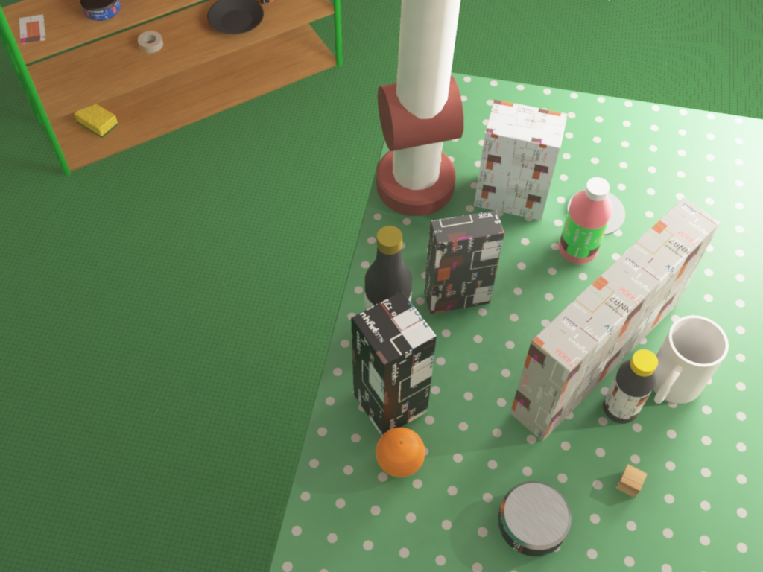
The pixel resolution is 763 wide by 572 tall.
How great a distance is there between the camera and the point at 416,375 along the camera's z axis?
3.621ft

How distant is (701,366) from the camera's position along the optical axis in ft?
3.747

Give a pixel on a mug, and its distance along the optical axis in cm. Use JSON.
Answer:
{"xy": [694, 347], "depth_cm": 123.3}

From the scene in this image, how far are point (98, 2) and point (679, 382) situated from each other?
1.572 m

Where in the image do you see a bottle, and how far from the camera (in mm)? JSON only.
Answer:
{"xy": [631, 387], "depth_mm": 1136}

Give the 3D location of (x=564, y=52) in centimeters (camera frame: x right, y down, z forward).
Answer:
(51.5, -65.8, 261.2)

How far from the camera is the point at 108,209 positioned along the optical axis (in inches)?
90.41

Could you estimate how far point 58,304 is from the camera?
2147 millimetres

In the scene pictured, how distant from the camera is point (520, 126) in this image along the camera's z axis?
1.274 metres

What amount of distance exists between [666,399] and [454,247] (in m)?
0.354

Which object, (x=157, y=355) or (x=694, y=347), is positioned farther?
(x=157, y=355)

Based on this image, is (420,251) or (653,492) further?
(420,251)

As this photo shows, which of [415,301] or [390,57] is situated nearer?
[415,301]

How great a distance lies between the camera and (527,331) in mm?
1288

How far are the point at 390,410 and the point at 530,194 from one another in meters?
0.409

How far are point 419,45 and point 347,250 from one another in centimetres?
113.3

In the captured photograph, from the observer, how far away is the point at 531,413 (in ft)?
3.846

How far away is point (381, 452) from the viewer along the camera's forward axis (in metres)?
1.140

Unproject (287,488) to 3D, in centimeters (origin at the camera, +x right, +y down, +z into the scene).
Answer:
(-19.3, 41.7, 191.2)
